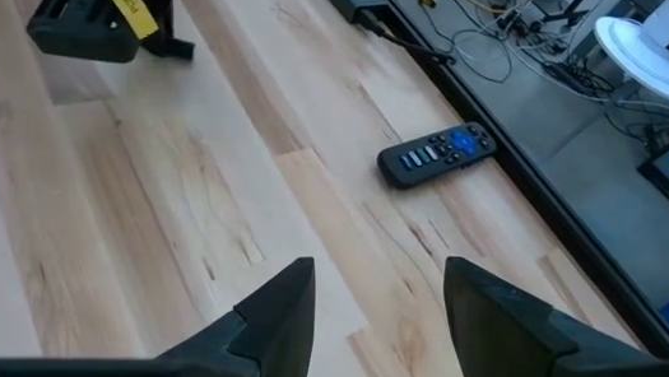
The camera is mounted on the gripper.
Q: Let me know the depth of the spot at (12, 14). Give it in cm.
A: Roughly 33 centimeters
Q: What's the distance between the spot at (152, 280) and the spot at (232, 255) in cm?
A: Roughly 5 centimeters
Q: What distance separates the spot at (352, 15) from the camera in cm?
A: Roughly 47 centimeters
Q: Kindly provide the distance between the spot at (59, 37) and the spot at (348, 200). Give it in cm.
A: Roughly 22 centimeters
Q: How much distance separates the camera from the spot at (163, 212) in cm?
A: Roughly 28 centimeters
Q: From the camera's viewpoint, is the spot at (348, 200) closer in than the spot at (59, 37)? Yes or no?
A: No
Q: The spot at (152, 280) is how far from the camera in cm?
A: Roughly 25 centimeters
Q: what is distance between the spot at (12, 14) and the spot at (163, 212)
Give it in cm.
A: Roughly 21 centimeters
